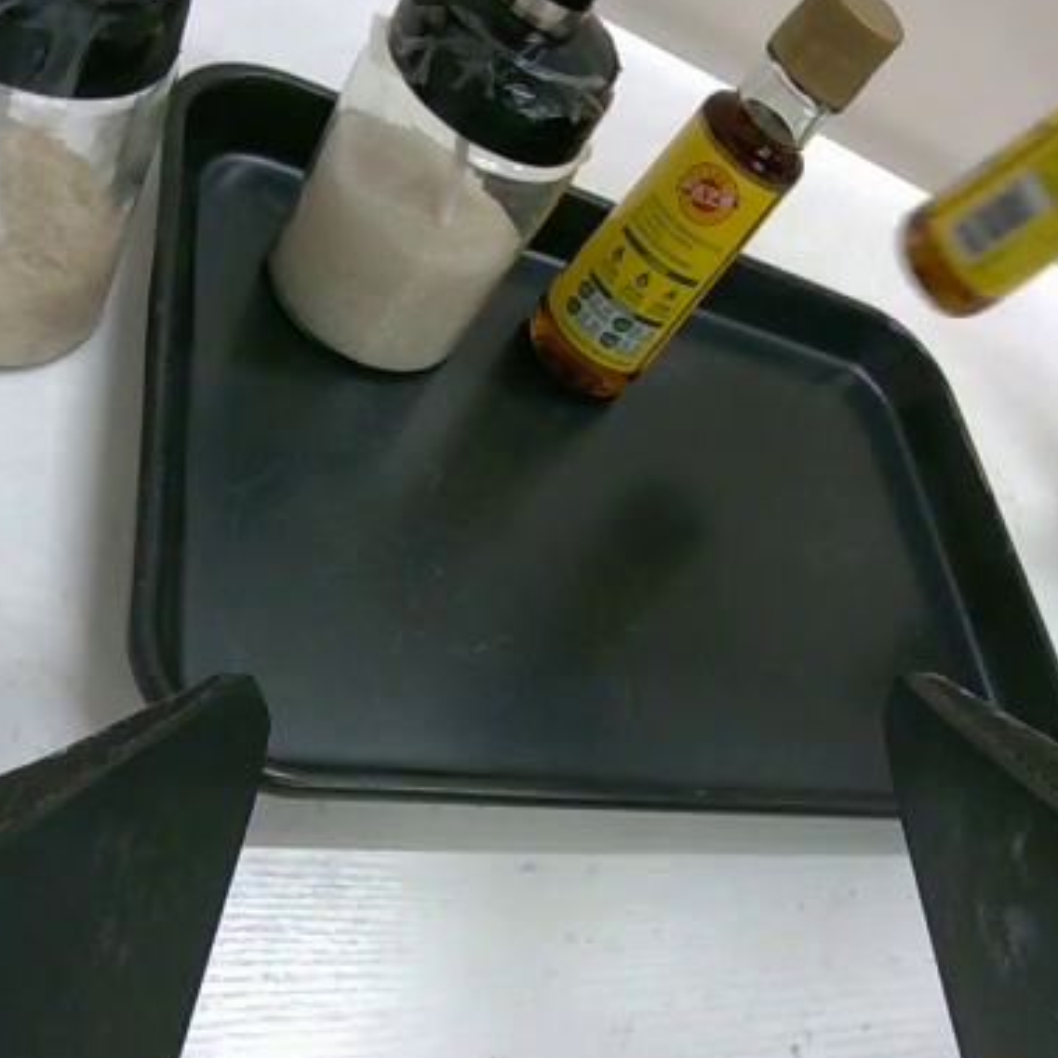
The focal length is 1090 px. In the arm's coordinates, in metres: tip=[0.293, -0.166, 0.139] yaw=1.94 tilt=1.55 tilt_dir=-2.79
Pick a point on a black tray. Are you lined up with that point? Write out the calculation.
Black tray: at (492, 584)
Going straight down, the gripper lands at: (258, 960)
Offset right in the picture ~ 0.046 m
Offset up in the picture ~ 0.117 m
Picture right, in the arm's axes = (cos(yaw), sin(yaw)) = (cos(1.94), sin(1.94)) = (-0.361, 0.933)
Picture up, in the arm's axes = (-sin(yaw), cos(yaw)) = (-0.933, -0.361)
Move = offset right * picture right + offset up * picture up = 0.046 * (-0.361, 0.933) + 0.117 * (-0.933, -0.361) = (-0.126, 0.001) m
New position = tip + move = (0.293, -0.166) + (-0.126, 0.001) = (0.167, -0.165) m
Length of the move = sqrt((-0.126)**2 + 0.001**2) = 0.126 m
Lined up (within 0.02 m)? 0.126 >= 0.02, so no
